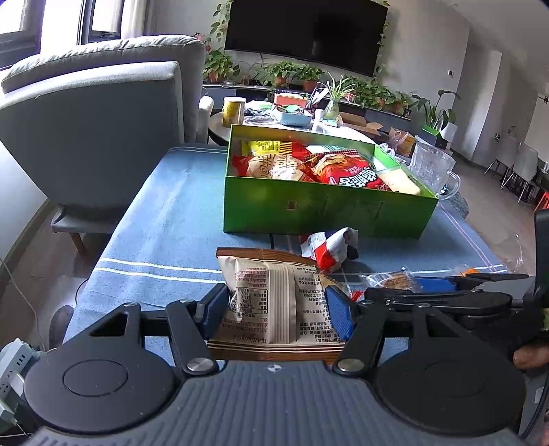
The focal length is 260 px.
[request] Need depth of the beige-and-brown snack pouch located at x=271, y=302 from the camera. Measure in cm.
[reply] Roughly 13.2 centimetres.
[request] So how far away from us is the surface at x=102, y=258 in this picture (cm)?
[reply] It's 21.7 centimetres away.
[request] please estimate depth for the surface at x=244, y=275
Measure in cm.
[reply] Approximately 13.9 centimetres.
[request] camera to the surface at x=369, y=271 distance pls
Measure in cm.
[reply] Depth: 26.3 centimetres.
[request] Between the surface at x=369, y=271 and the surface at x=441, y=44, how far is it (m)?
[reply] Roughly 3.624 metres in a straight line.
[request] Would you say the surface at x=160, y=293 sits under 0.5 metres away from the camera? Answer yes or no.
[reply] Yes.
